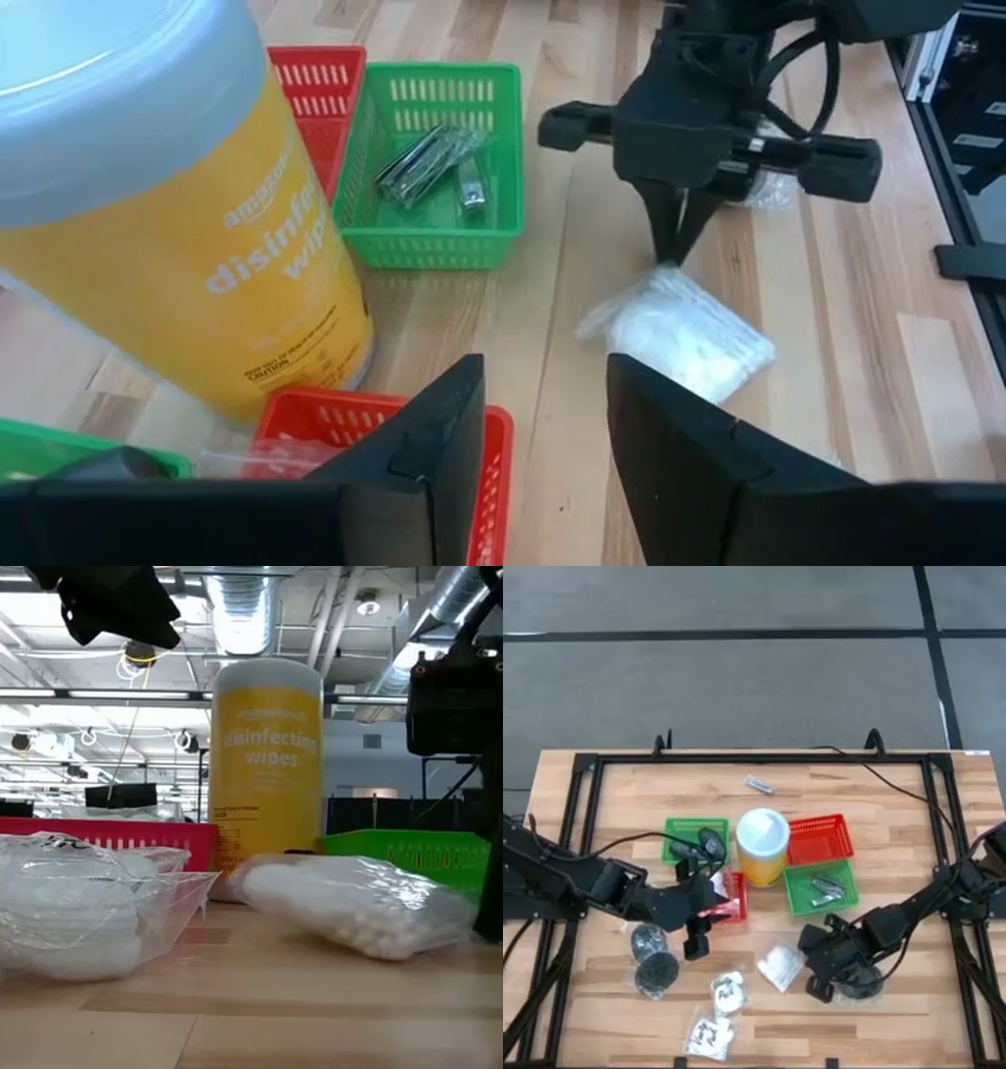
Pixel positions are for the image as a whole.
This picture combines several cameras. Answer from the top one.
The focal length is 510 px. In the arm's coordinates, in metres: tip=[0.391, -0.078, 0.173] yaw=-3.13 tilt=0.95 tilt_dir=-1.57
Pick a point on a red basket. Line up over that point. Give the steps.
Red basket: pixel (299, 449)
Spot straight below the gripper: (525, 525)
Offset right in the picture ≈ -0.105 m
Offset up in the picture ≈ 0.024 m
Picture right, in the arm's axes = (cos(yaw), sin(yaw)) = (cos(-3.13), sin(-3.13)) = (-1.000, -0.012)
Picture up, in the arm's axes = (-sin(yaw), cos(yaw)) = (0.012, -1.000)
Move = offset right * picture right + offset up * picture up = -0.105 * (-1.000, -0.012) + 0.024 * (0.012, -1.000) = (0.105, -0.023) m
Target = tip + move = (0.391, -0.078) + (0.105, -0.023) = (0.496, -0.101) m
Distance to move = sqrt(0.105^2 + (-0.023)^2) = 0.107 m
Already lined up (within 0.02 m)? 0.107 >= 0.02, so no
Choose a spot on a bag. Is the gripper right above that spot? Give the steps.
Bag: pixel (683, 333)
Spot straight below the gripper: (525, 525)
Offset right in the picture ≈ 0.091 m
Offset up in the picture ≈ 0.098 m
Picture right, in the arm's axes = (cos(yaw), sin(yaw)) = (cos(-3.13), sin(-3.13)) = (-1.000, -0.012)
Picture up, in the arm's axes = (-sin(yaw), cos(yaw)) = (0.012, -1.000)
Move = offset right * picture right + offset up * picture up = 0.091 * (-1.000, -0.012) + 0.098 * (0.012, -1.000) = (-0.090, -0.099) m
Target = tip + move = (0.391, -0.078) + (-0.090, -0.099) = (0.301, -0.177) m
Distance to move = sqrt((-0.090)^2 + (-0.099)^2) = 0.134 m
Lined up (within 0.02 m)? 0.134 >= 0.02, so no
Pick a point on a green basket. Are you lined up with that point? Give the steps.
Green basket: pixel (425, 236)
Spot straight below the gripper: (525, 525)
Offset right in the picture ≈ -0.056 m
Offset up in the picture ≈ 0.142 m
Picture right, in the arm's axes = (cos(yaw), sin(yaw)) = (cos(-3.13), sin(-3.13)) = (-1.000, -0.012)
Picture up, in the arm's axes = (-sin(yaw), cos(yaw)) = (0.012, -1.000)
Move = offset right * picture right + offset up * picture up = -0.056 * (-1.000, -0.012) + 0.142 * (0.012, -1.000) = (0.058, -0.141) m
Target = tip + move = (0.391, -0.078) + (0.058, -0.141) = (0.449, -0.219) m
Distance to move = sqrt(0.058^2 + (-0.141)^2) = 0.152 m
Lined up (within 0.02 m)? 0.152 >= 0.02, so no
